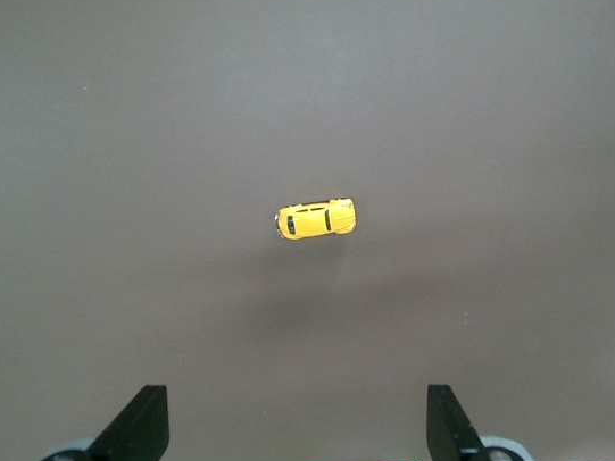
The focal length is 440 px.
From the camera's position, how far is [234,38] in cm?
57.2

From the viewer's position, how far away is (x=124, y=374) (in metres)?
0.687

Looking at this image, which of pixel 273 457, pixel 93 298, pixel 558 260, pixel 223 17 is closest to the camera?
pixel 223 17

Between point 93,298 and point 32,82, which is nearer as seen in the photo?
point 32,82

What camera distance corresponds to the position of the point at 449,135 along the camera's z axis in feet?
1.921

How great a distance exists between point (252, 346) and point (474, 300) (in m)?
0.336

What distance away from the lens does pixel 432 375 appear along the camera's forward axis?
66.4 cm

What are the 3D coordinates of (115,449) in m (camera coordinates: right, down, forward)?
(-0.050, 0.057, 0.117)

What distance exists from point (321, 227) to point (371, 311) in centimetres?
15.5

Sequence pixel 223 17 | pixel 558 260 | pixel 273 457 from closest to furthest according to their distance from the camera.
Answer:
1. pixel 223 17
2. pixel 558 260
3. pixel 273 457

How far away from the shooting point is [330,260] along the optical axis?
63.2 centimetres

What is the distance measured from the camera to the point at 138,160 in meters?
0.613

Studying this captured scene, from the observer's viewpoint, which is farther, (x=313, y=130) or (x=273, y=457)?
(x=273, y=457)

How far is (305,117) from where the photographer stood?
59.0 centimetres

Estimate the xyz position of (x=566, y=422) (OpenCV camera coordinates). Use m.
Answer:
(0.406, 0.302, 0.672)

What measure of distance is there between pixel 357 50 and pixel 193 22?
8.46 inches

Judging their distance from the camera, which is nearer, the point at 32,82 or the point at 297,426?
the point at 32,82

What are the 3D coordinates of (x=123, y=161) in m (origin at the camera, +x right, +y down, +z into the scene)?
(-0.253, -0.095, 0.615)

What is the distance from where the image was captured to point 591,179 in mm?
589

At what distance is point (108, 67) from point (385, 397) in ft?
2.023

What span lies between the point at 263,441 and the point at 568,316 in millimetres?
506

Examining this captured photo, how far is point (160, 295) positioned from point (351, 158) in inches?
13.45

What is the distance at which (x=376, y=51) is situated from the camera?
0.567m
